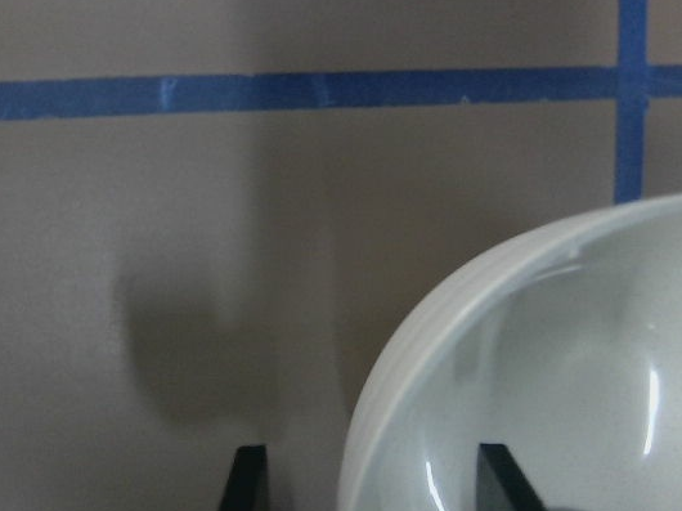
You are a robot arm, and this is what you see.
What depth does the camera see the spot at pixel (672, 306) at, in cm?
Close to 18.4 cm.
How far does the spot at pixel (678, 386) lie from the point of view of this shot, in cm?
I'd say 19.0 cm.
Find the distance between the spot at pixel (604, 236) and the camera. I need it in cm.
17.8 cm, roughly.
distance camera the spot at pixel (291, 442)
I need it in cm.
The spot at pixel (291, 442) sits about 18.3 cm away.
